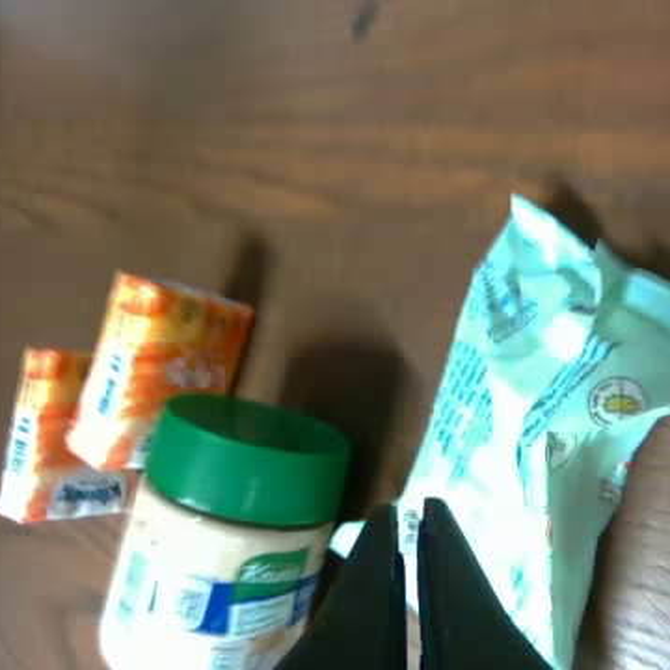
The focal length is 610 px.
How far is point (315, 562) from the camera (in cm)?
19.6
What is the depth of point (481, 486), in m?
0.17
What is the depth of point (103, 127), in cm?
36.3
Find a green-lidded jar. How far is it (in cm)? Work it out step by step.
Pixel: (241, 490)
Edges: (130, 520), (316, 571)
Size in pixels = √((316 − 130)² + (571 − 520)²) = 193 px
Actual size ≈ 6.0 cm
Distance from the camera = focal length × actual size ÷ size in pixels = 610 × 6.0 ÷ 193 = 19.0 cm
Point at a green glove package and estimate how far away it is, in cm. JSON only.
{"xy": [592, 350], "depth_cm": 14.9}
